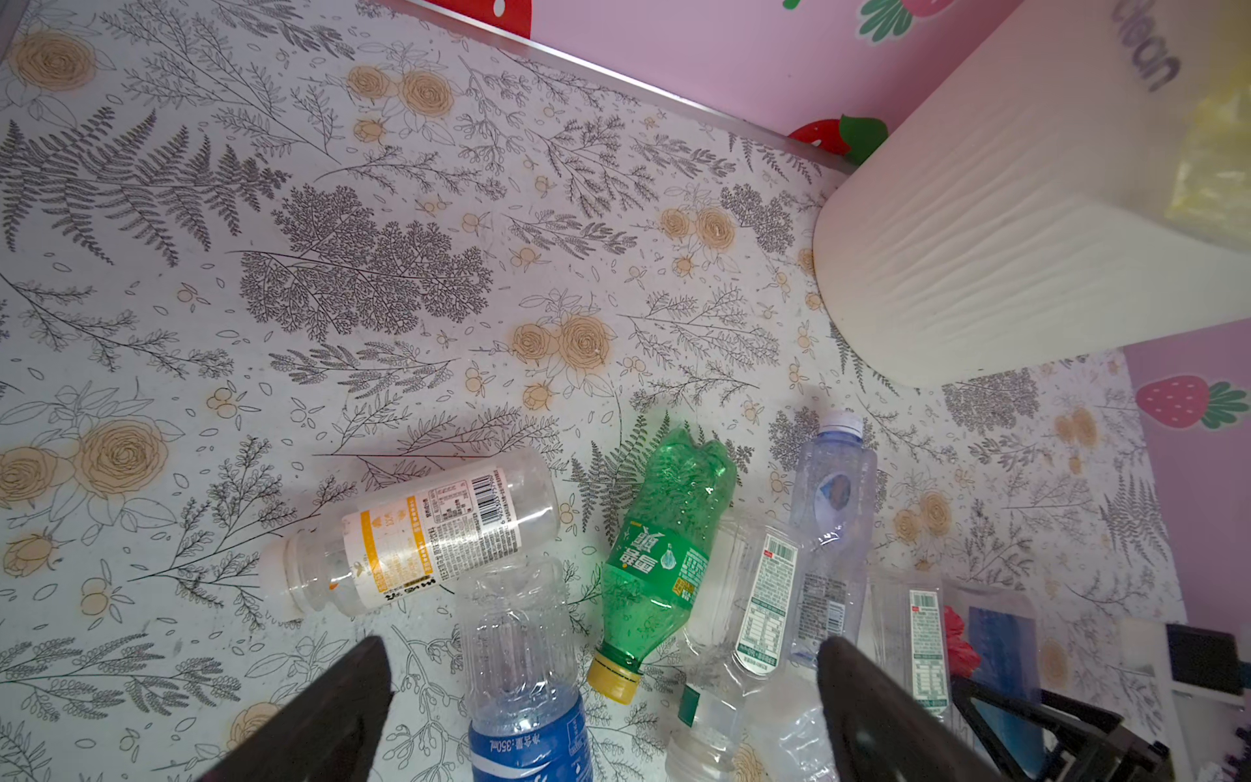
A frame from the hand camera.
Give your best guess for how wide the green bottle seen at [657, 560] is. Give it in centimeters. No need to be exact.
Around 6 centimeters

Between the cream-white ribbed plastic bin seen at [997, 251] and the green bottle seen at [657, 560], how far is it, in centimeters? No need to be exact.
Around 30 centimeters

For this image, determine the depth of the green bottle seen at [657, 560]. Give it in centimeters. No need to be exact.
Around 26 centimeters

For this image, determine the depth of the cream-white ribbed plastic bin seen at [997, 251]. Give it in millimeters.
Around 292 millimeters

